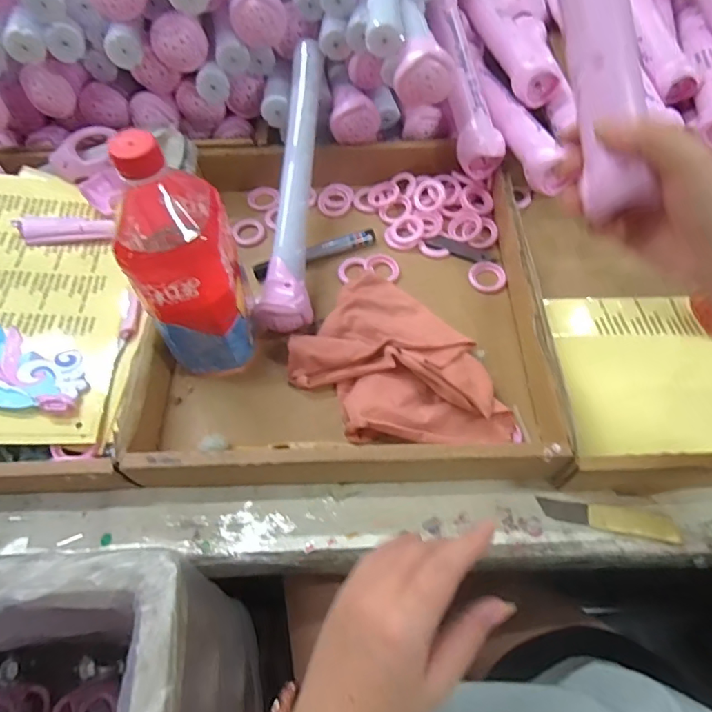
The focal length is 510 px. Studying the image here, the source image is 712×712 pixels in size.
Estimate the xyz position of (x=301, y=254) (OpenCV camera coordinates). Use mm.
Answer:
(-52, -97, 489)

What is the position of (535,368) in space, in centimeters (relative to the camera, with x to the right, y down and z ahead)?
(16.5, 1.1, 47.0)

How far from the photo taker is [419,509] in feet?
1.381

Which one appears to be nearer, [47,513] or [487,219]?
[47,513]

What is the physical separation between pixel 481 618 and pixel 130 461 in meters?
0.270

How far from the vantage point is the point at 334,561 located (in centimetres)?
40.0

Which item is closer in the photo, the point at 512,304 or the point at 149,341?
the point at 149,341

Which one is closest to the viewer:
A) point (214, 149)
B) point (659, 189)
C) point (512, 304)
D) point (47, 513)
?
point (659, 189)

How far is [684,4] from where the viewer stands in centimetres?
65.5

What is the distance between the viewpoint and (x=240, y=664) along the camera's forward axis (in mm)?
545

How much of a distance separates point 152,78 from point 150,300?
12.79 inches

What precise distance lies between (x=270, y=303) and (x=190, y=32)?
298 millimetres

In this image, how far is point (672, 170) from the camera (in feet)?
0.930

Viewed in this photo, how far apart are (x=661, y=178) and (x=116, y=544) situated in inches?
17.97

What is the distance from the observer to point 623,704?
0.379 m

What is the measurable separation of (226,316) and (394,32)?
11.52 inches

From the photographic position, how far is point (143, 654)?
34.3cm

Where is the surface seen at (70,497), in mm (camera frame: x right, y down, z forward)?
(-237, 118, 425)

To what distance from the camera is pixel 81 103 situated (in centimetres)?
57.1

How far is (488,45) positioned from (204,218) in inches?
18.03

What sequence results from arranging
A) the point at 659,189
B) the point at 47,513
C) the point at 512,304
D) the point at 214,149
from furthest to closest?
1. the point at 214,149
2. the point at 512,304
3. the point at 47,513
4. the point at 659,189

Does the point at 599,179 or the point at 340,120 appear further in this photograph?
the point at 340,120

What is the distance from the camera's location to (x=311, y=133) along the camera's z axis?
52.9cm
